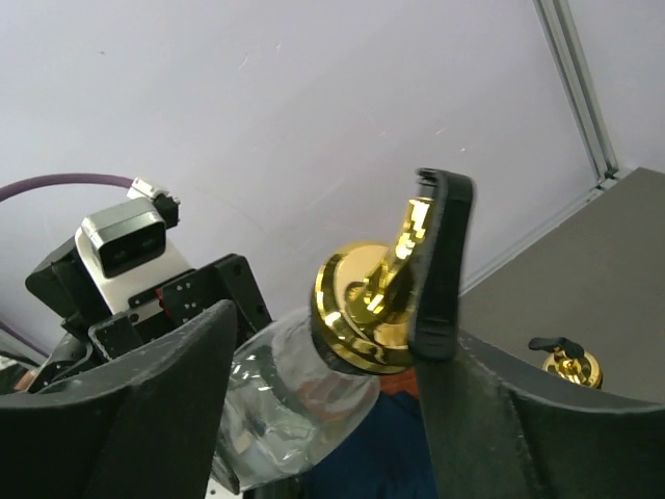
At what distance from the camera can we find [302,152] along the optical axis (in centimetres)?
65.6

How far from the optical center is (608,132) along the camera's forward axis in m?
0.72

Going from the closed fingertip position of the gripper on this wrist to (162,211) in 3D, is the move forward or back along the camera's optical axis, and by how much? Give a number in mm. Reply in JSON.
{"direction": "forward", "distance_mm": 113}

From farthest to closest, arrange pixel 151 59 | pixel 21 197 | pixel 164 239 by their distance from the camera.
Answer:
pixel 21 197 → pixel 151 59 → pixel 164 239

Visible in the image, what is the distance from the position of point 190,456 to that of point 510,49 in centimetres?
73.8

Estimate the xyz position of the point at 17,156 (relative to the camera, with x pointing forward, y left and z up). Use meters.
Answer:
(0.577, 0.452, 0.138)

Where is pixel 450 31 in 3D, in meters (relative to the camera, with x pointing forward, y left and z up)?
(0.617, -0.181, 0.338)

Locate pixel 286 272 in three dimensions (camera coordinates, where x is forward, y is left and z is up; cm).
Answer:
(74.8, 8.4, -3.6)

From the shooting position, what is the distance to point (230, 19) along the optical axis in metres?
0.55

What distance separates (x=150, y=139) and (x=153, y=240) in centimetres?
41.4

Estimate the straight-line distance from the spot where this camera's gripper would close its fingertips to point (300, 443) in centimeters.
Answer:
5.1

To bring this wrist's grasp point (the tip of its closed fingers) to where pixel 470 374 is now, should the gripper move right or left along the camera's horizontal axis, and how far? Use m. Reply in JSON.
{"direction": "right", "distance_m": 0.033}

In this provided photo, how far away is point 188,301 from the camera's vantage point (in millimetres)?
271

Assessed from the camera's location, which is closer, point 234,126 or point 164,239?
point 164,239

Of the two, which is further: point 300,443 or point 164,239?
point 164,239

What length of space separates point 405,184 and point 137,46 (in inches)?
18.02

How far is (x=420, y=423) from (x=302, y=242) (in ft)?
1.15

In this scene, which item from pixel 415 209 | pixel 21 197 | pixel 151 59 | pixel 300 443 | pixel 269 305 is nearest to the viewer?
pixel 415 209

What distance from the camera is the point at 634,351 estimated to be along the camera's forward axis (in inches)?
19.85

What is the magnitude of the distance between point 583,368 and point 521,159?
1.853 ft

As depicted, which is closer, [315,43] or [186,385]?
[186,385]

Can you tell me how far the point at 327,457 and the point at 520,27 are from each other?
71.7 cm

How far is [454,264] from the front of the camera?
0.249 feet

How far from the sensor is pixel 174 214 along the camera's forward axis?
0.27 meters

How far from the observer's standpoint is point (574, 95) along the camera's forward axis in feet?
2.26

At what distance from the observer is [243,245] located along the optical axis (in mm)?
708

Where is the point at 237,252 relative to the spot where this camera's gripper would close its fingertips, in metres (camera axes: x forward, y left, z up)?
(0.561, 0.162, 0.022)
